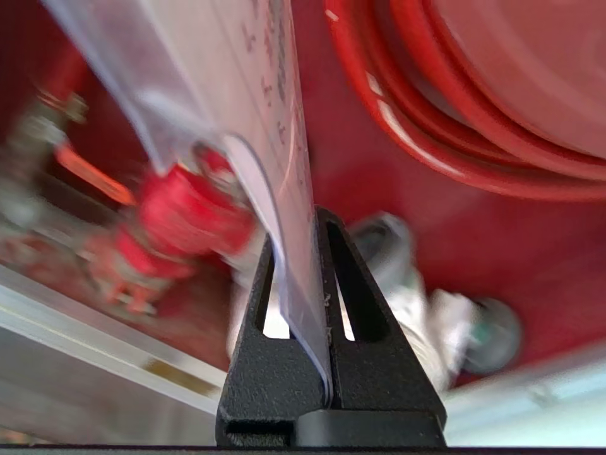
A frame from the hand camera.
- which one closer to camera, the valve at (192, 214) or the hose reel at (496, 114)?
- The hose reel
